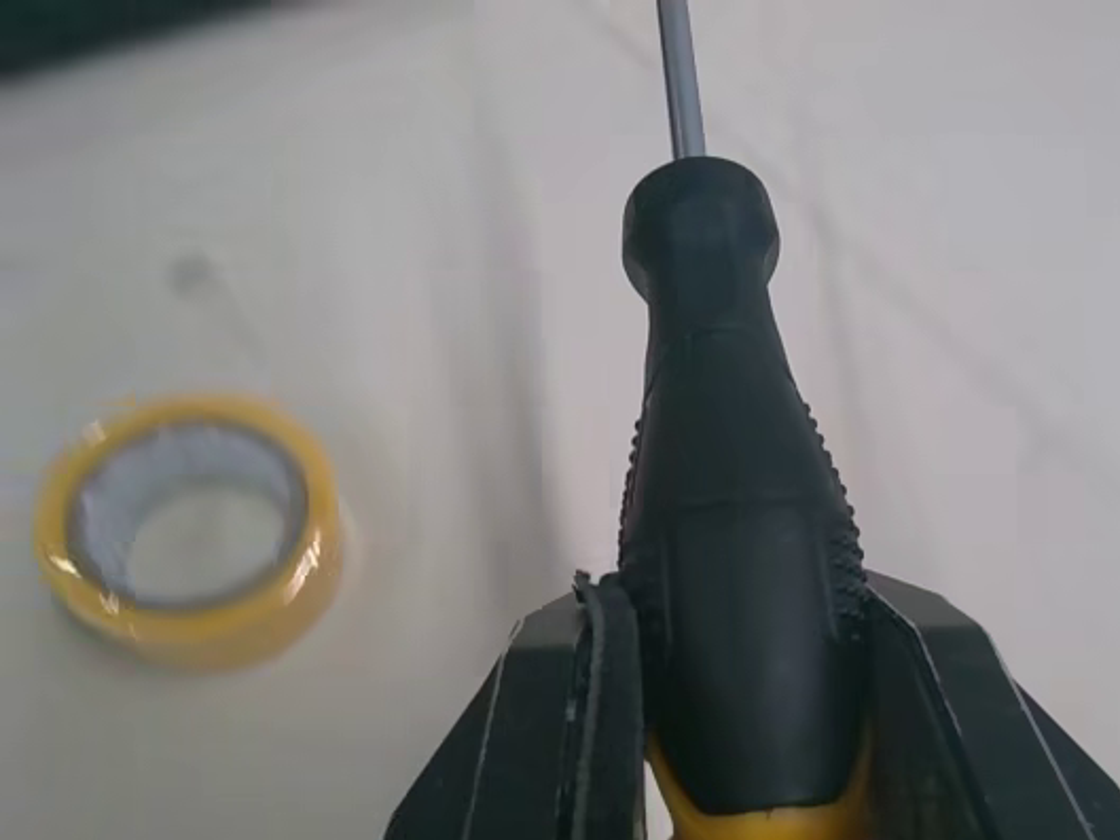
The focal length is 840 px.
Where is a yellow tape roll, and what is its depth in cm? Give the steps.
Position in the image: (172, 443)
Endpoints: (188, 398), (188, 665)
Apparent size = 665 - 398 = 267 px
True size ≈ 4.7 cm
Distance = focal length * true size / apparent size = 840 * 4.7 / 267 = 14.8 cm
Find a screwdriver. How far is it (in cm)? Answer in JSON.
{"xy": [742, 540], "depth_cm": 8.0}
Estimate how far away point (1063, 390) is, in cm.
23.8
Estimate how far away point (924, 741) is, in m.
0.07
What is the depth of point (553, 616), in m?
0.08
